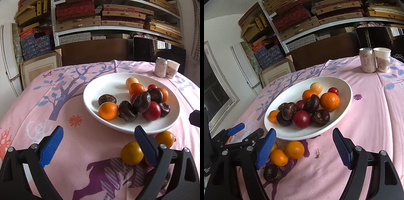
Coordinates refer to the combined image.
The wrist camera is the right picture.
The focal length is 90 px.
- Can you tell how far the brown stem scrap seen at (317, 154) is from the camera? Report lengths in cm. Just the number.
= 15.4
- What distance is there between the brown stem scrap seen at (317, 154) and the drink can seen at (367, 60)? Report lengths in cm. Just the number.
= 33.4
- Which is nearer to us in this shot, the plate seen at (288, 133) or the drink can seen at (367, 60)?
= plate
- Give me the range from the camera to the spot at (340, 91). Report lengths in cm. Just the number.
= 25.2
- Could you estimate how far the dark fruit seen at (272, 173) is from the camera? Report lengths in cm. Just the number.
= 12.8
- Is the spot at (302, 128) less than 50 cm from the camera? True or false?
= True.
